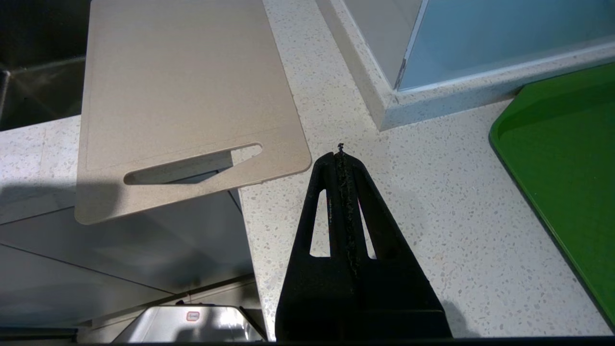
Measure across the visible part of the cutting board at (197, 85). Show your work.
True size ≈ 24.9 cm
Edges: (82, 114), (282, 65)
Size in the image = √((282 - 82)² + (114 - 65)²) = 206 px
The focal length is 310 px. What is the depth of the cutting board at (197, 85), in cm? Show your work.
Depth = focal length · true size / size in the image = 310 · 24.9 / 206 = 37.5 cm
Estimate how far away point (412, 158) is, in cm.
33.4
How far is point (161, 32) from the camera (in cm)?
43.6
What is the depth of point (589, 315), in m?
0.256
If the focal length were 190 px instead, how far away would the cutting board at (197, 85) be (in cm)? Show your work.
Depth = focal length · true size / size in the image = 190 · 24.9 / 206 = 23.0 cm
